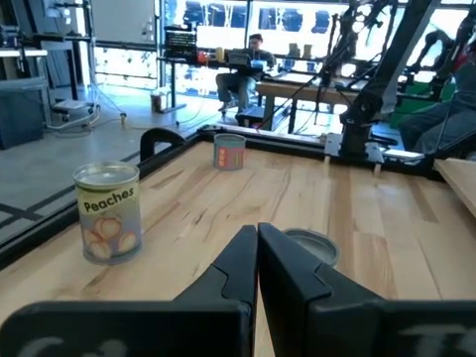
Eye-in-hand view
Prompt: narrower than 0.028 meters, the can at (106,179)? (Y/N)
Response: N

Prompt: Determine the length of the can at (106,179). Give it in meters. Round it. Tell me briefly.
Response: The estimate for the length of the can at (106,179) is 0.12 meters.

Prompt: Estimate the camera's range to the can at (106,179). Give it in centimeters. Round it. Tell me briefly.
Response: From the lens, the can at (106,179) is about 34 centimeters away.

